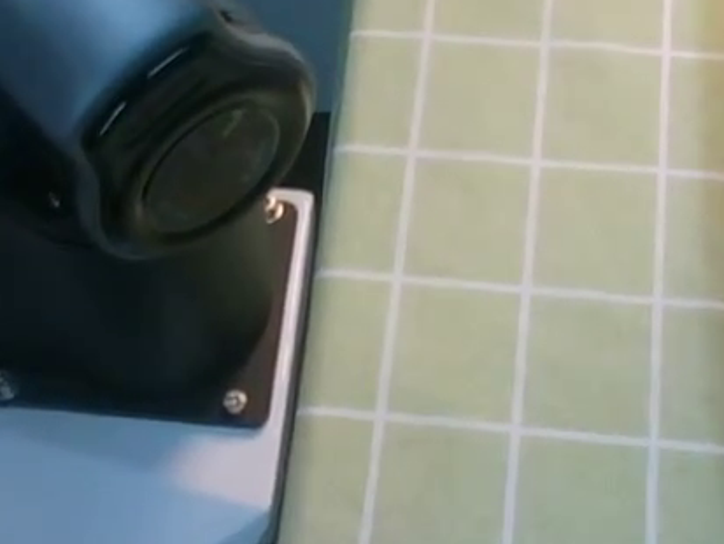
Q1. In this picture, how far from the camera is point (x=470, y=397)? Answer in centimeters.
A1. 47.3 cm.

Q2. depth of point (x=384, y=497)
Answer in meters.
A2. 0.457 m.

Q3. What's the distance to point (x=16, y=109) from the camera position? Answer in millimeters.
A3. 362 mm.

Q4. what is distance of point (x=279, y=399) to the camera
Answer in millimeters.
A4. 484 mm.

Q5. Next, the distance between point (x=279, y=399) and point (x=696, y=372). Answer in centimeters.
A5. 12.6 cm.

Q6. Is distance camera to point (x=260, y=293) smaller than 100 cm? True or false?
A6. True.

